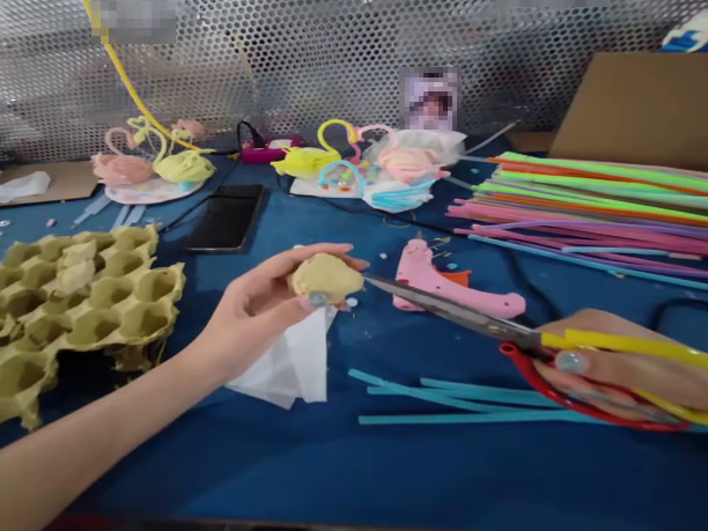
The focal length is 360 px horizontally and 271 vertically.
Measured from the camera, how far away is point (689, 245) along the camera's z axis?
0.396m

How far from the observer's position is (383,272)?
0.410 metres

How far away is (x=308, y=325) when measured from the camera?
34.9cm

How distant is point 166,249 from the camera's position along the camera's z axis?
0.445 metres

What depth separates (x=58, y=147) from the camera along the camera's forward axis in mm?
583

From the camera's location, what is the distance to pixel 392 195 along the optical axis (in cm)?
42.4

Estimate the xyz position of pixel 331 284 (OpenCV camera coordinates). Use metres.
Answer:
(-0.016, 0.015, 0.240)

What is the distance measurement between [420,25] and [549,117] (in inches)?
11.06

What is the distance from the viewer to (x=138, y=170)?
50.2cm

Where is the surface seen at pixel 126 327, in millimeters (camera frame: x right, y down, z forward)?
(-208, 75, 326)

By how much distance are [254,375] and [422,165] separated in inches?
14.60

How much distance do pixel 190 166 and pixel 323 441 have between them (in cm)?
46.4

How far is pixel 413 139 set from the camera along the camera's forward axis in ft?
1.751

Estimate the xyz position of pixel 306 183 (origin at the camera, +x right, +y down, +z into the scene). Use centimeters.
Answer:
(-6.8, -15.6, 49.8)

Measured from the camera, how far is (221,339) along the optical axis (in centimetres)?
24.3

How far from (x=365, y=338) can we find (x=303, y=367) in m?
0.065

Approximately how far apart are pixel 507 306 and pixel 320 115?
18.03 inches
